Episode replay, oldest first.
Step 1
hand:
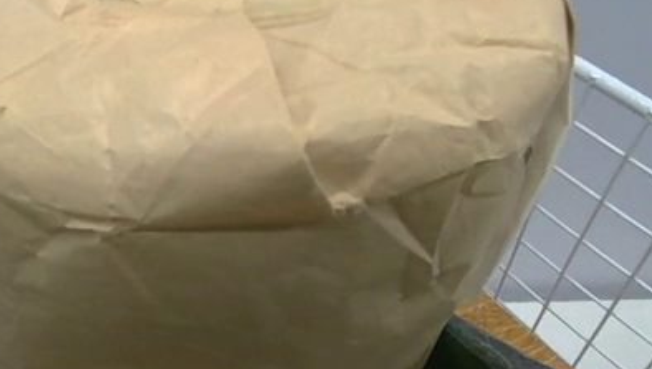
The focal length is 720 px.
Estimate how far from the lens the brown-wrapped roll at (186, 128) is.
Estimated at 5.9 centimetres.
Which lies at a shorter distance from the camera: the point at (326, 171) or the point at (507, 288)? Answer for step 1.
Should be the point at (326, 171).
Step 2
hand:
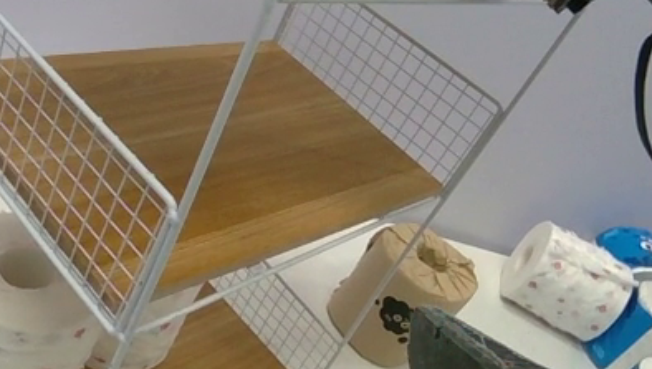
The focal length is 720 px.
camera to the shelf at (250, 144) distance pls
45.2 centimetres or so.
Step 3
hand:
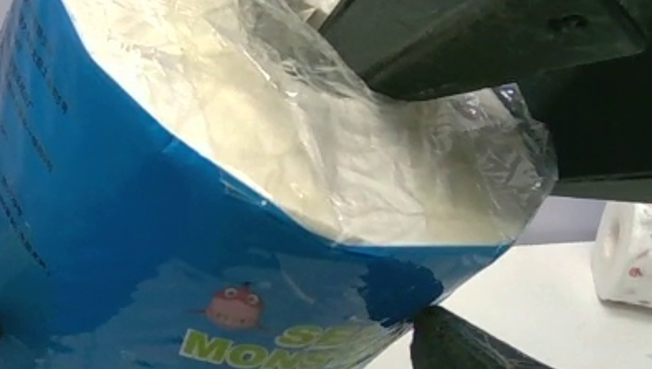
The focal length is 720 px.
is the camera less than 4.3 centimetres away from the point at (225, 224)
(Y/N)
N
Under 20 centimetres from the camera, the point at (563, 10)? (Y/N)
Y
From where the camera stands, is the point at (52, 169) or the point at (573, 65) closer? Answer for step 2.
The point at (52, 169), I think.
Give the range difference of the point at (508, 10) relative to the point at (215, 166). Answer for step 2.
By about 41.5 centimetres.
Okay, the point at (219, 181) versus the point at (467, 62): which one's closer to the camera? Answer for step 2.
It looks like the point at (219, 181) is nearer.
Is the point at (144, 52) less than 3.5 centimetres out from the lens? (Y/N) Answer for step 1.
N
